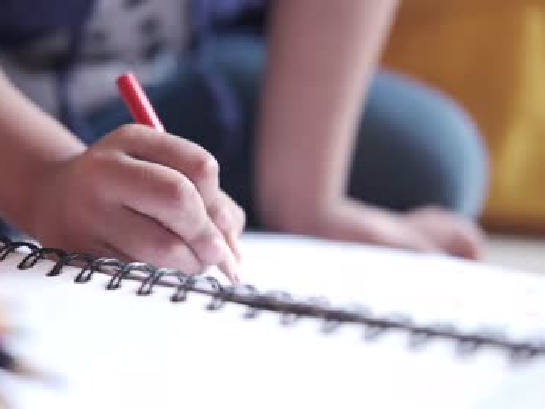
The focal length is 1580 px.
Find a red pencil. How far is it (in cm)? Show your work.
Pixel: (154, 121)
Edges: (123, 75), (237, 281)
Span in the image = sqrt((237 - 123)^2 + (281 - 75)^2) = 235 px
True span: about 9.3 cm
Depth = focal length * true span / span in the image = 1580 * 9.3 / 235 = 62.5 cm
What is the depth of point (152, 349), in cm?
49.4
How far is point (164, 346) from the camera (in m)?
0.496
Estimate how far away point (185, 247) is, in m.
0.570
